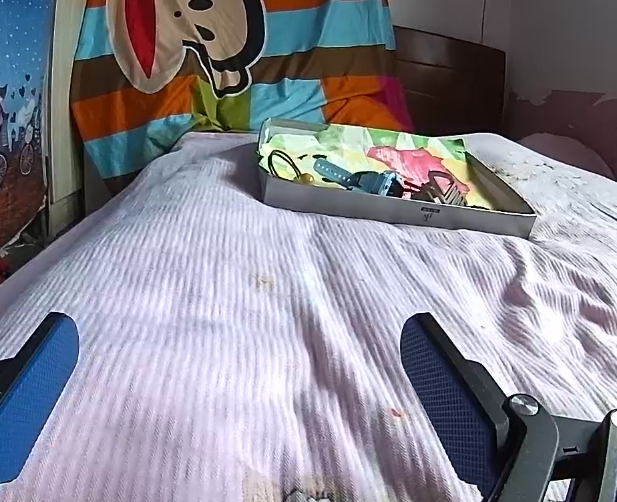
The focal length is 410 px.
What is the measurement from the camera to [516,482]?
5.4 centimetres

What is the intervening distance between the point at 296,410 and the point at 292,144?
47.3cm

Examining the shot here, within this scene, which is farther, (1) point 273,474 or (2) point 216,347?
(2) point 216,347

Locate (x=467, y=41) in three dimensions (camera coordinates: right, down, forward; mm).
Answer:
(818, -970, 1702)

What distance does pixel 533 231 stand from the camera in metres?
0.475

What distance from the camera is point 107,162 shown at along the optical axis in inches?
51.84

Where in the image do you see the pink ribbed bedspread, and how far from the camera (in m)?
[234,287], 0.255 m

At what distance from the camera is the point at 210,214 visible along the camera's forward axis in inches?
12.83

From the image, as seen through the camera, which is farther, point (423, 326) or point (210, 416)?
point (210, 416)

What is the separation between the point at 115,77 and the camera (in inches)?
48.32

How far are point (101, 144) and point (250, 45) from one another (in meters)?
0.698

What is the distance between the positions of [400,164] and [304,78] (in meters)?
1.012

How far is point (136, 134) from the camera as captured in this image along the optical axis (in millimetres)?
1275

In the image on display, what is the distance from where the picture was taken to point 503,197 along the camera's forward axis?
54.3 cm

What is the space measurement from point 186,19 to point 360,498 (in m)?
1.586

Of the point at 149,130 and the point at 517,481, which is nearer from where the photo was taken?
the point at 517,481

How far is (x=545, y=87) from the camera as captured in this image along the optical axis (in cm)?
153.6

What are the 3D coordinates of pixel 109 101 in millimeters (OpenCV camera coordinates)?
(-684, -517, 1239)
